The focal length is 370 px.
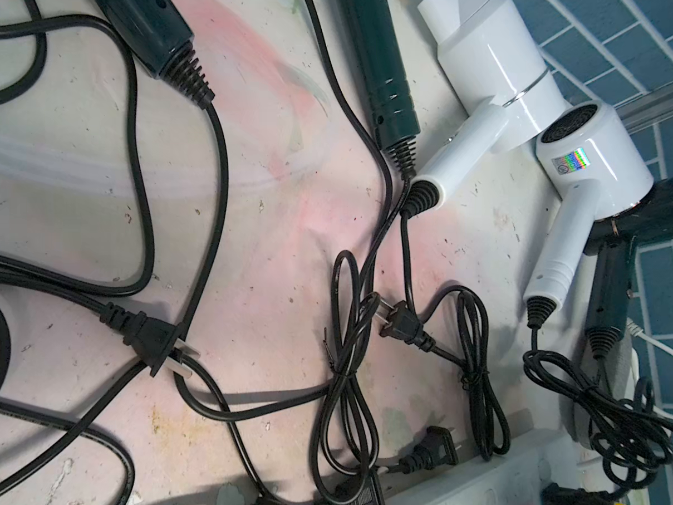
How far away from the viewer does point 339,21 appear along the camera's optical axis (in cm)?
34.1

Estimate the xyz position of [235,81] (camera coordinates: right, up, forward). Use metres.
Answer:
(-0.070, 0.106, 0.258)

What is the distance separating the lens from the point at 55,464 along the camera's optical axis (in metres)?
0.136

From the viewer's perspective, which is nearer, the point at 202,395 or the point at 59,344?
the point at 59,344

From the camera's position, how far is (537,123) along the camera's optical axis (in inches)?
16.27

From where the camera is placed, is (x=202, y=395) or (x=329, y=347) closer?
(x=202, y=395)

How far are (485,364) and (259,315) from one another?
0.693ft

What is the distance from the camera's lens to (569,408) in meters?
0.467

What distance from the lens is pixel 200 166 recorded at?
22.4 centimetres

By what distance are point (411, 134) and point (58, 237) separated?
260 mm

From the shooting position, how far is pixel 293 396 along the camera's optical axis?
0.227 m

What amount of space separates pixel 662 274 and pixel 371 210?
0.541m

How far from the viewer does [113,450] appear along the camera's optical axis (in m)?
0.150

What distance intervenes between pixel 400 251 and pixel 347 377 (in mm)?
123

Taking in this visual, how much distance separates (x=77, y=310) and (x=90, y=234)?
0.123ft

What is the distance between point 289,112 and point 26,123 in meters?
0.169

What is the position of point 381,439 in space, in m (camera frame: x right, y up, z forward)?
(0.031, -0.128, 0.274)

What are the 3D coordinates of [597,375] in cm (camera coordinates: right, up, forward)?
(26.1, -12.4, 45.0)

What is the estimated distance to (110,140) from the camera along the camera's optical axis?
191 mm

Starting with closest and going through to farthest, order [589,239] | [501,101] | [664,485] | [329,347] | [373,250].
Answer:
[329,347]
[373,250]
[501,101]
[589,239]
[664,485]

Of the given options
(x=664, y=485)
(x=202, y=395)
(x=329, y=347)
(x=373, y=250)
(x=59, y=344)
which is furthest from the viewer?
(x=664, y=485)

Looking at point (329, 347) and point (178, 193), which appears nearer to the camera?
point (178, 193)

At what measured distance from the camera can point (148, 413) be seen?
16.9cm
